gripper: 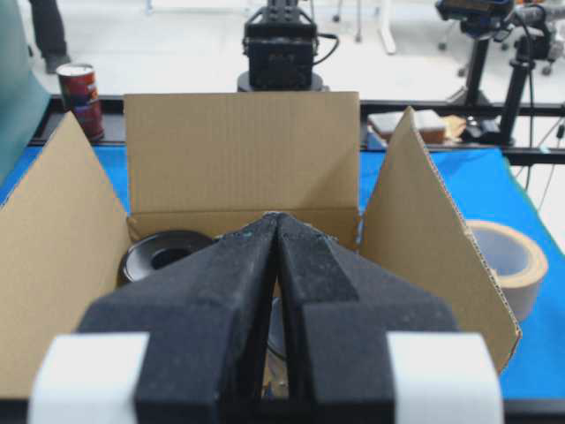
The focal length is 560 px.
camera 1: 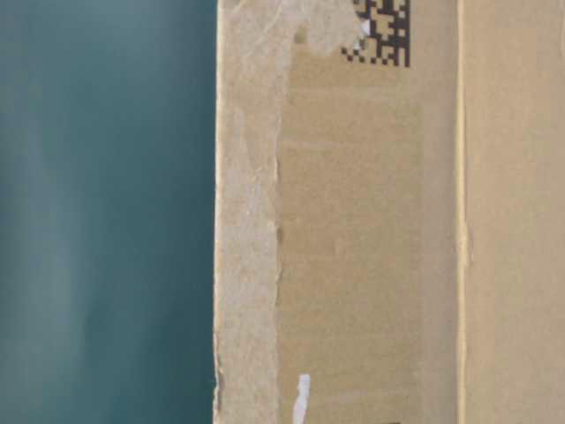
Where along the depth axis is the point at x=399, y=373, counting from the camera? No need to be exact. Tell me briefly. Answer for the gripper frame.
The point at x=399, y=373 sits about 0.07 metres away.
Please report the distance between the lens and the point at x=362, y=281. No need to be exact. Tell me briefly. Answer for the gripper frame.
Approximately 0.09 metres.
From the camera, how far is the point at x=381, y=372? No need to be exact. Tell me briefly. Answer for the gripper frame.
About 0.07 metres.
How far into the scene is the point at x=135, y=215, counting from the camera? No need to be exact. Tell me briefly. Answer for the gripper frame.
Around 0.50 metres.
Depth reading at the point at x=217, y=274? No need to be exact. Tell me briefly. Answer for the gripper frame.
Estimated at 0.09 metres.
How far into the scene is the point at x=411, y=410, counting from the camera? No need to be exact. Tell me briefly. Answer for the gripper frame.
I'd estimate 0.06 metres.
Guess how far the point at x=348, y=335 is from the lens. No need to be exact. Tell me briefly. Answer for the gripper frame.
That's 0.07 metres.
